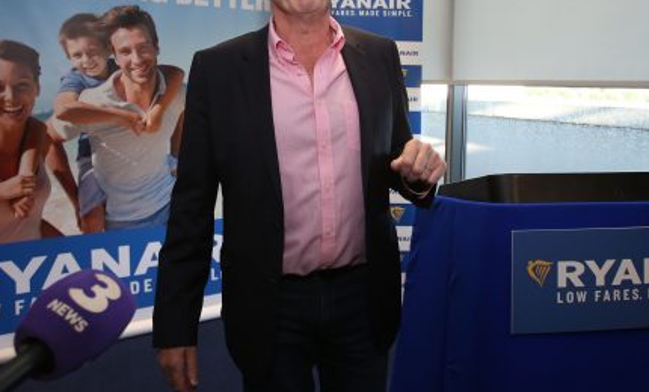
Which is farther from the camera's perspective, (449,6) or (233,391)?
(449,6)

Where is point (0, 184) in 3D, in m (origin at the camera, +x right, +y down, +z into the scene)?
(-1.35, -0.05, 2.42)

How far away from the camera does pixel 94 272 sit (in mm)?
675

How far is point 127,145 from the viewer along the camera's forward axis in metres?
2.64

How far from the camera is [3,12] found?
7.68ft

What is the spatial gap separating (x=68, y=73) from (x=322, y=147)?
172cm

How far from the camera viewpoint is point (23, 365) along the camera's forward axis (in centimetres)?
48

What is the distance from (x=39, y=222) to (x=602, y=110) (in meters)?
3.84

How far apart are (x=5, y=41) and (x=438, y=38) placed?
372cm

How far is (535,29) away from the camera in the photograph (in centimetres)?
425

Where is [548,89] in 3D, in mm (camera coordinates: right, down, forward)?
(1731, -828, 4656)

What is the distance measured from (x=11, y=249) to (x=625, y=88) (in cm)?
349

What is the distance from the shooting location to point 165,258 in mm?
1266

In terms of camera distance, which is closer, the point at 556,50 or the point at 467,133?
the point at 556,50

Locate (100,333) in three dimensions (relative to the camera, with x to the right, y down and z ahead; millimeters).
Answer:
(-235, 144, 623)

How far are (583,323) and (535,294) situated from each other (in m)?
0.07

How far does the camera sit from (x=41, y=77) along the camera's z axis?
245 centimetres

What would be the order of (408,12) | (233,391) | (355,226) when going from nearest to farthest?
(355,226)
(233,391)
(408,12)

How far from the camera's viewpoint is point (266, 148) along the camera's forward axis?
1.19 m

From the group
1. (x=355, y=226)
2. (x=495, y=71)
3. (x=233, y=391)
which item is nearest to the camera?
(x=355, y=226)

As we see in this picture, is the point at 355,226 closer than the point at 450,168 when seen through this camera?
Yes

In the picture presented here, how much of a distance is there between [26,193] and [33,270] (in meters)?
0.33

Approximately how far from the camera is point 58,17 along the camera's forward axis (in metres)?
2.45
